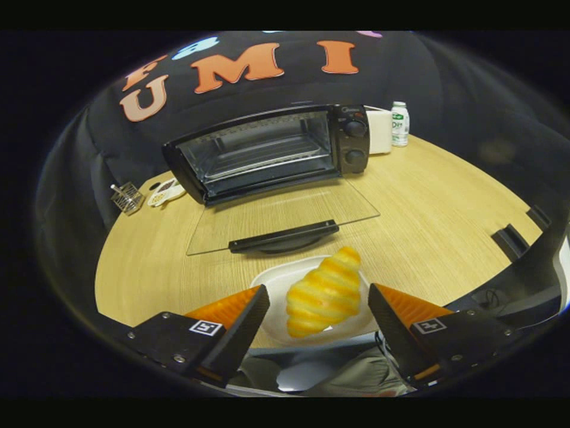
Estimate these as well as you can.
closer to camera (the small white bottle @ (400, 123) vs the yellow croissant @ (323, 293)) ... the yellow croissant
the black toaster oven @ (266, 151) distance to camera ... 41.7 centimeters
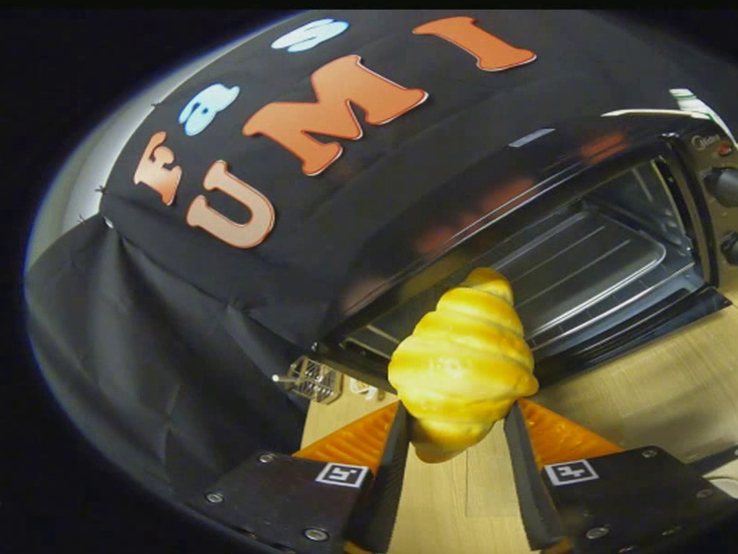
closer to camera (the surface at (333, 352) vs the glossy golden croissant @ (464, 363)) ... the glossy golden croissant @ (464, 363)
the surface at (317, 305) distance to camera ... 113.9 centimeters
